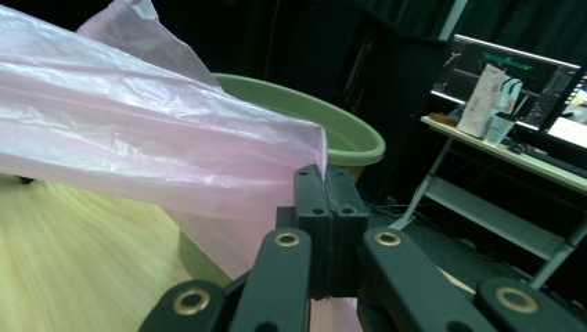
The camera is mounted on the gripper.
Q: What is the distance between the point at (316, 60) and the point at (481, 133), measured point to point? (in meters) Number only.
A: 0.91
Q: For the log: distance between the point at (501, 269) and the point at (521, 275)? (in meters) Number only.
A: 0.11
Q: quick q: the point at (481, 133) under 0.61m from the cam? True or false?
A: False
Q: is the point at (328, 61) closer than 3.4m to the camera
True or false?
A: True
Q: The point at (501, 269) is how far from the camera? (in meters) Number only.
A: 1.88
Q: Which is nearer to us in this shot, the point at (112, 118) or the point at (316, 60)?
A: point at (112, 118)
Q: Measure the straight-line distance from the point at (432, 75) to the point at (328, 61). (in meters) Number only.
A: 0.58
